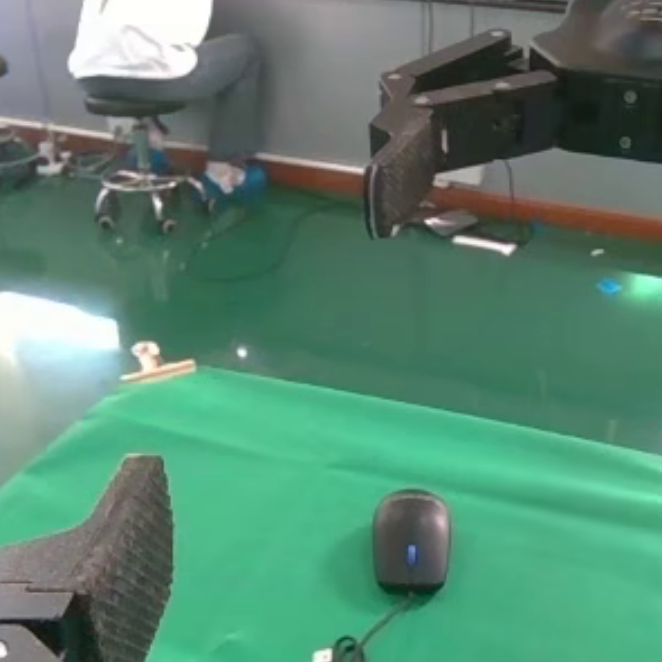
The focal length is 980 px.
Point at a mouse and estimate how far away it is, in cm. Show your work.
Position in the image: (414, 515)
Edges: (411, 490), (411, 593)
Size in the image = 593 - 490 = 103 px
Real size ≈ 8.1 cm
Depth = focal length × real size / size in the image = 980 × 8.1 / 103 = 77.1 cm
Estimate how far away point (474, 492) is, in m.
0.839
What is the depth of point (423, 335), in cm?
257.9
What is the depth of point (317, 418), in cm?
92.2
